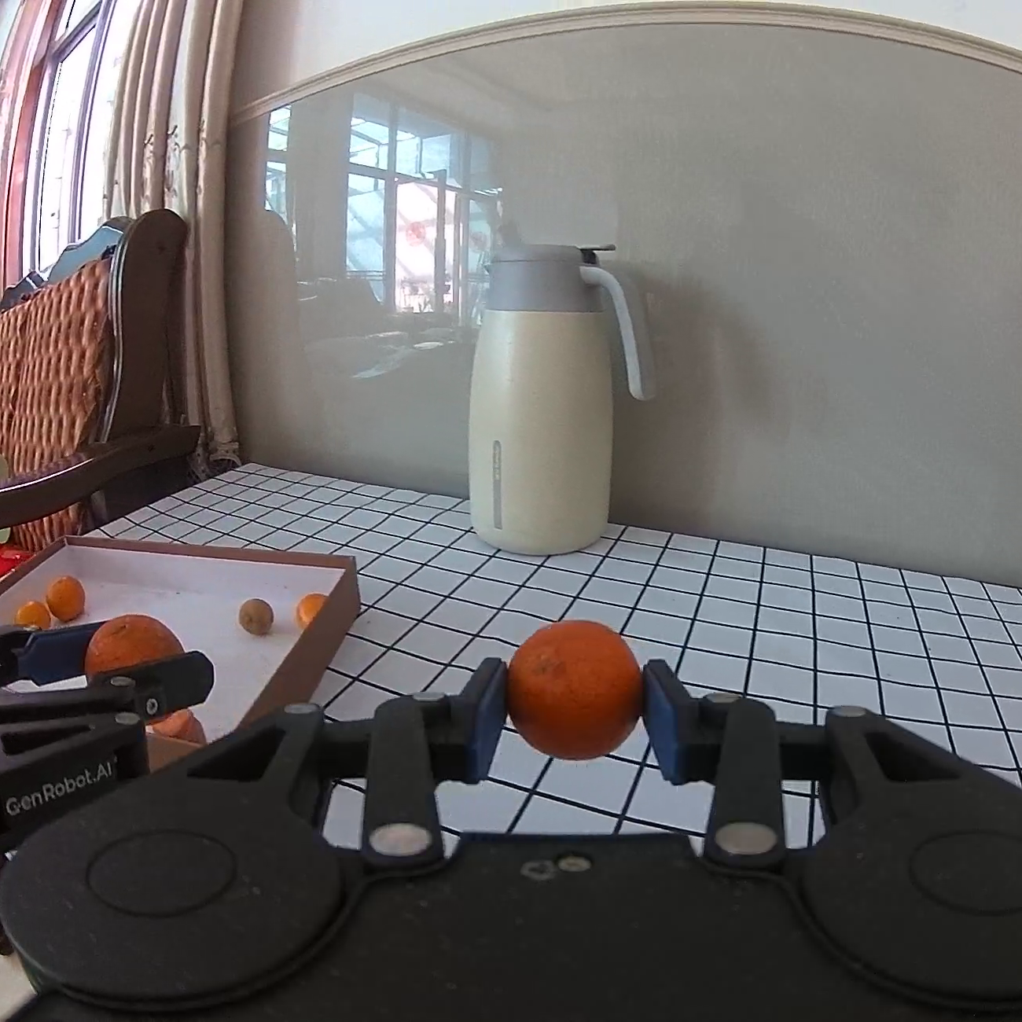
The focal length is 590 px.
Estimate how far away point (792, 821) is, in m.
0.245
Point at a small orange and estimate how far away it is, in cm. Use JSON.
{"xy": [574, 679], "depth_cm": 12.7}
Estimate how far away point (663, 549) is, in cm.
55.2
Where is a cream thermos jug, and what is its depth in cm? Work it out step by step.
Location: (539, 417)
Opposite edges: (538, 553), (582, 249)
Apparent size = √((582 - 538)² + (553 - 249)²) = 307 px
Physical size ≈ 26.8 cm
Depth = focal length · physical size / apparent size = 590 · 26.8 / 307 = 51.5 cm
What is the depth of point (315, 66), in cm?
57.3
